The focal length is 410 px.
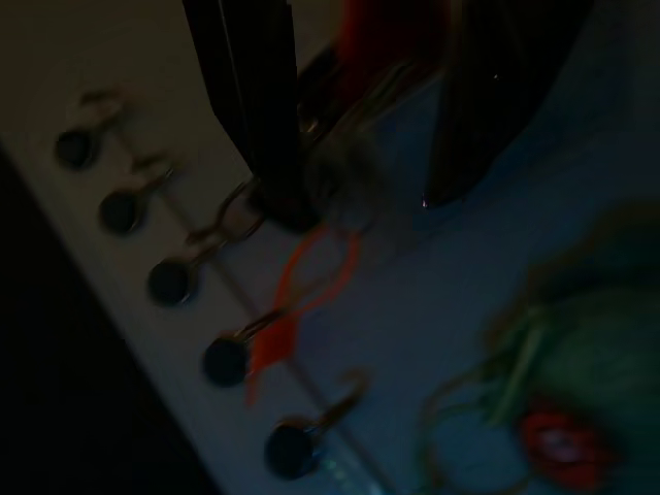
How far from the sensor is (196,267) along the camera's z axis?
0.689 ft

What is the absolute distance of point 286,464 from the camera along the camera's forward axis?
19.5 centimetres

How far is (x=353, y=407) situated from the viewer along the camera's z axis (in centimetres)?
18.7

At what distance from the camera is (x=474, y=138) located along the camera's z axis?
0.273ft

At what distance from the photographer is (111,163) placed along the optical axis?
22.5 centimetres

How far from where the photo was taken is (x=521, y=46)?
0.065 m

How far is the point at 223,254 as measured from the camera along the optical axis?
0.205 m

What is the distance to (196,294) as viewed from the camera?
212 millimetres
